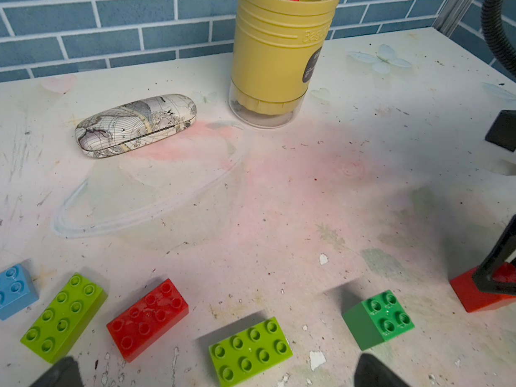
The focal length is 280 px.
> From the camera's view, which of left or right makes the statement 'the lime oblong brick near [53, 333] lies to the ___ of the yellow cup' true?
left
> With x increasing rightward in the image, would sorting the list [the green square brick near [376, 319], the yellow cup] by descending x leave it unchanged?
yes
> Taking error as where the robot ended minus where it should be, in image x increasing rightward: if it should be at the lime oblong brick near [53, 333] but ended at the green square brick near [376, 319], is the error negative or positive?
positive
